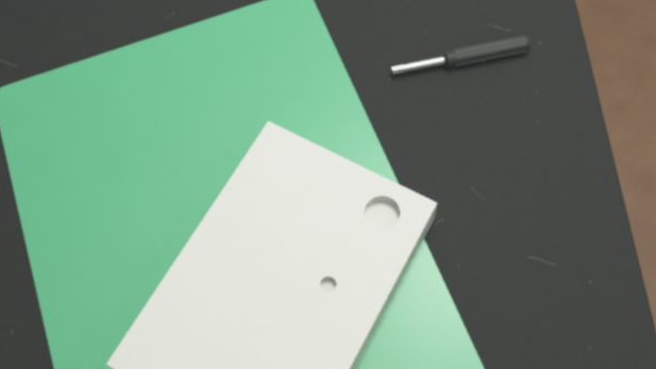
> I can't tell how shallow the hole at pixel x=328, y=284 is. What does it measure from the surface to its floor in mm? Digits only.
7
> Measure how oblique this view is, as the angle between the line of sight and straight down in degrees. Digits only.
23
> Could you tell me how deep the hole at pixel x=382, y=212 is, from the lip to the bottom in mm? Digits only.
10
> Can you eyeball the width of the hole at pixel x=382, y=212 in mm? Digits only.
26
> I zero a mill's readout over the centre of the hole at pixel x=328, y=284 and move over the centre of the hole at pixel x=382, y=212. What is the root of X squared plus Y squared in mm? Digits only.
65
